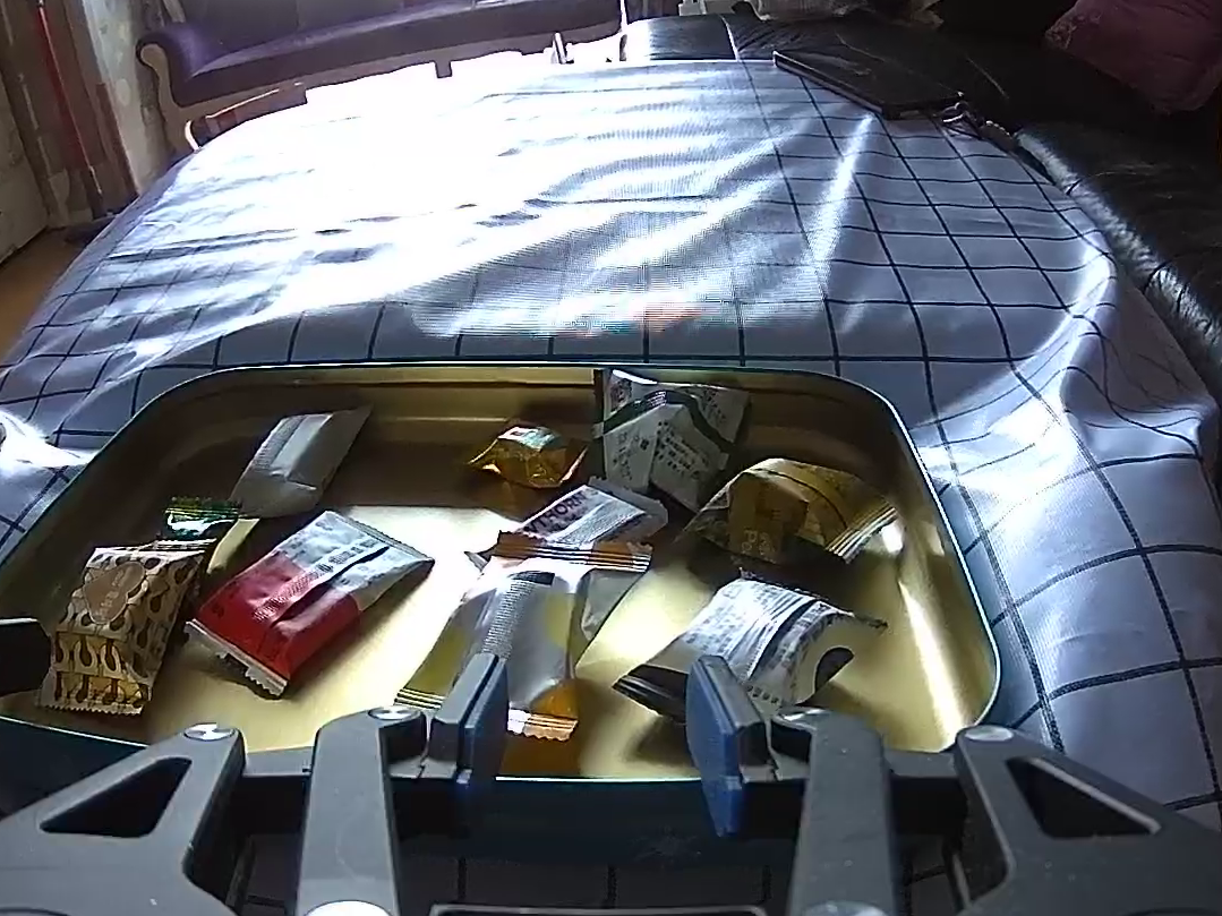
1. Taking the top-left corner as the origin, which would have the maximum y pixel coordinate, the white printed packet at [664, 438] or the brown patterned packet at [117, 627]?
the brown patterned packet
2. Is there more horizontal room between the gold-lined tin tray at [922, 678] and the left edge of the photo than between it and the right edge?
yes
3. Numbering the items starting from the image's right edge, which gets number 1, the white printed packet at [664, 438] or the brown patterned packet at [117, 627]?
the white printed packet
